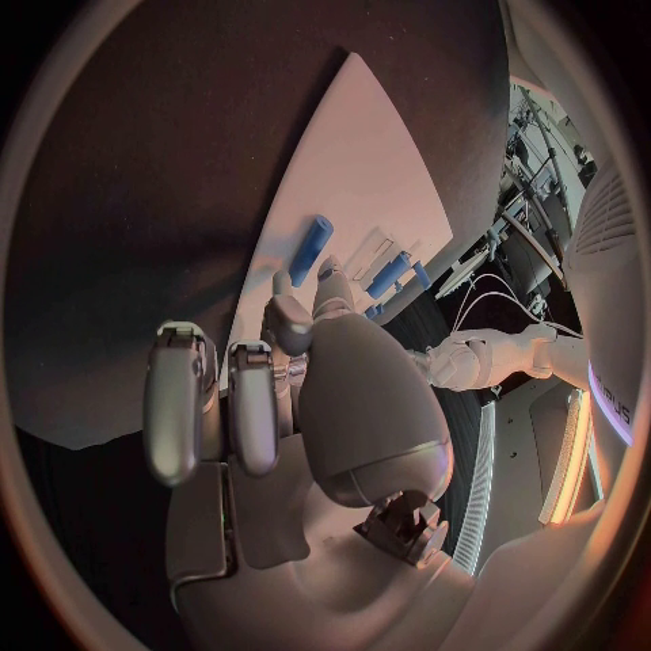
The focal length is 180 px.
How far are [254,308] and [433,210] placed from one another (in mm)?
234

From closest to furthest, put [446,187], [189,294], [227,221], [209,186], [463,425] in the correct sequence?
1. [209,186]
2. [227,221]
3. [189,294]
4. [446,187]
5. [463,425]

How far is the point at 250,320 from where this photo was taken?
0.607 ft

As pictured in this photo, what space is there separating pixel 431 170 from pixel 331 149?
0.385 feet

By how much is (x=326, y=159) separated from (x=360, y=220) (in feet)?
0.215

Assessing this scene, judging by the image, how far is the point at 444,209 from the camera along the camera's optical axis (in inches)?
8.03

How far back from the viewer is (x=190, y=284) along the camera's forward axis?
111 millimetres

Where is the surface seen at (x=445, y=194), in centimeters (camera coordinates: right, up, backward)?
(15.7, 13.2, -17.5)

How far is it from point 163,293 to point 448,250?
0.547 metres

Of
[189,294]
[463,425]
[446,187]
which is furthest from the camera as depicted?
[463,425]

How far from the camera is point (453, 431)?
57.58 inches

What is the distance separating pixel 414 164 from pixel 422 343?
72.68 inches

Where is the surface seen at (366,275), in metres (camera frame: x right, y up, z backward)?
(0.055, 0.047, -0.211)

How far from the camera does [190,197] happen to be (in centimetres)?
7.0

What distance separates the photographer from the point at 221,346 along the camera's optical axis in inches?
7.89

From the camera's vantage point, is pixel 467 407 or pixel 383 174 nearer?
pixel 383 174

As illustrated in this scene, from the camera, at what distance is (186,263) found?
0.098 meters

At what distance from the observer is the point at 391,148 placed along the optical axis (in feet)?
0.322

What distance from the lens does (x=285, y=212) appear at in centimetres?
10.7

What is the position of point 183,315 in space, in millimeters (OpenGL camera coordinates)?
(-114, 7, -128)

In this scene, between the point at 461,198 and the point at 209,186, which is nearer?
the point at 209,186

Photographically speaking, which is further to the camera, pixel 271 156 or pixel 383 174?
pixel 383 174

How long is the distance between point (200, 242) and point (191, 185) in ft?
0.105
